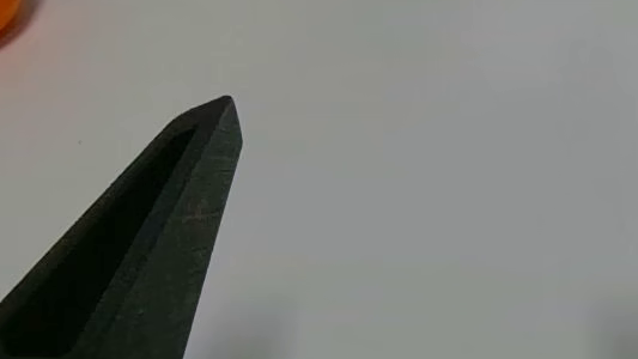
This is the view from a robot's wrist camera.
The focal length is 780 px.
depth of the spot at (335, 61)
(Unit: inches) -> 12.0 in
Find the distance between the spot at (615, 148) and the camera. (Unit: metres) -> 0.243 m
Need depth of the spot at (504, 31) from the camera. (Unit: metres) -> 0.299 m
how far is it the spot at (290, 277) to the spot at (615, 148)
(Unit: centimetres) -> 11.2 cm
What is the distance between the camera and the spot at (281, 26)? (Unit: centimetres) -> 32.7 cm
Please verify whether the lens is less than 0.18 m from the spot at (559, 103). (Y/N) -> N
